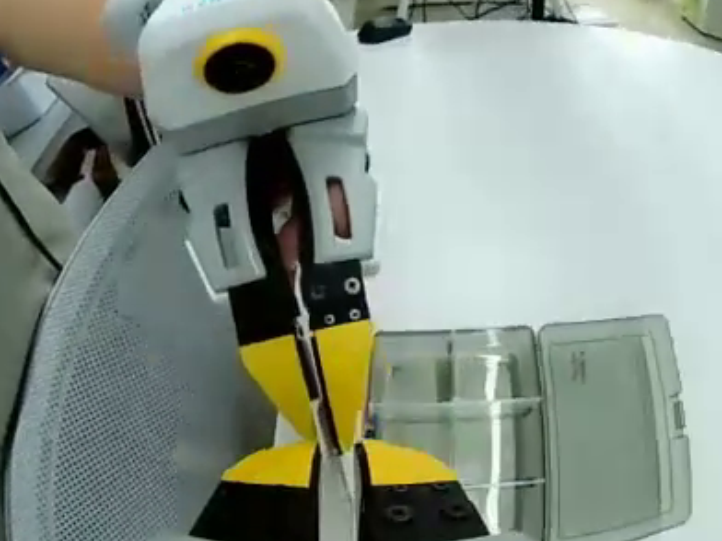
Q: i need the depth for the surface at x=533, y=144
Tell me briefly.
A: Around 41.2 centimetres.
Q: Say the depth of the surface at x=457, y=517. Tell me briefly.
A: Estimated at 6.8 centimetres.
Q: Estimate how far from the lens the surface at x=575, y=234 is. Tell me briefly.
A: Somewhere near 33.9 centimetres.
